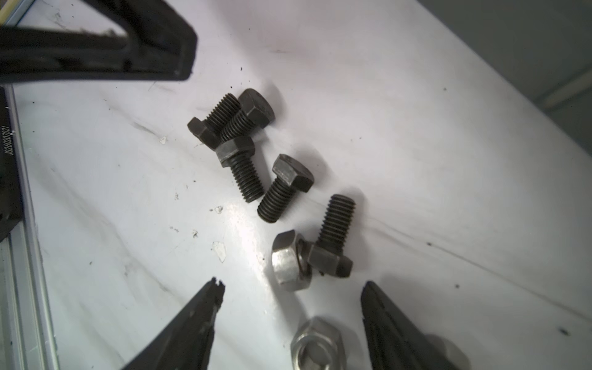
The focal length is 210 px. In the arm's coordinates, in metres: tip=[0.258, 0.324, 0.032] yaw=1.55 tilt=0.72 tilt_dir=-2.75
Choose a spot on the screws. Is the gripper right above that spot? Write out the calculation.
Screws: pixel (245, 174)
Going straight down, the gripper lands at: (286, 292)
Gap right in the image ≈ -0.026 m
Gap up in the image ≈ 0.053 m
Image right, in the arm's axes = (cos(yaw), sin(yaw)) = (cos(1.55), sin(1.55)) = (0.021, 1.000)
Image up, in the arm's axes = (-sin(yaw), cos(yaw)) = (-1.000, 0.021)
Move = gap right × image right + gap up × image up = -0.026 × (0.021, 1.000) + 0.053 × (-1.000, 0.021) = (-0.054, -0.025) m
New position = tip + move = (0.258, 0.324) + (-0.054, -0.025) = (0.204, 0.299) m
Length of the move = √((-0.054)² + (-0.025)²) = 0.060 m
Lined up (within 0.02 m)? 0.060 ≥ 0.02, so no
